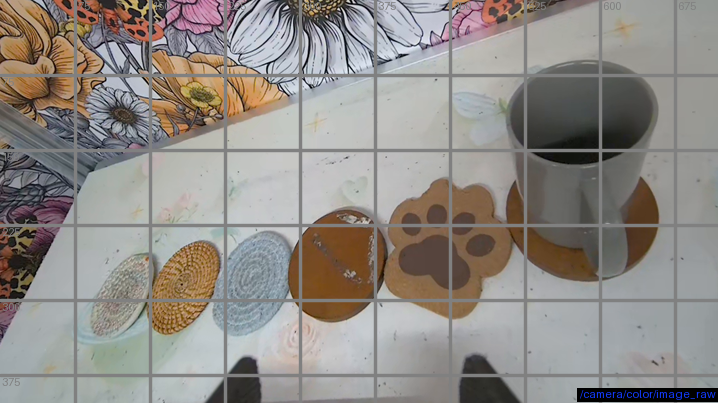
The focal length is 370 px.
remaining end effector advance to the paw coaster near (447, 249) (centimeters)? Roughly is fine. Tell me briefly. That'd be 21 cm.
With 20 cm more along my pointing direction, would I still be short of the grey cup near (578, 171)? No.
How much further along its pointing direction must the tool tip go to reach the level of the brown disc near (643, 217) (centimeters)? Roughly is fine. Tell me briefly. 18 cm or so.
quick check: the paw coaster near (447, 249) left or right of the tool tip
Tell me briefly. Right, as far as I can tell.
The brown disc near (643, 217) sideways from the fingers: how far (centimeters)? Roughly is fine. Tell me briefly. From here, 23 cm to the right.
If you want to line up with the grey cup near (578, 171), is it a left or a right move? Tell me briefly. Easy: right.
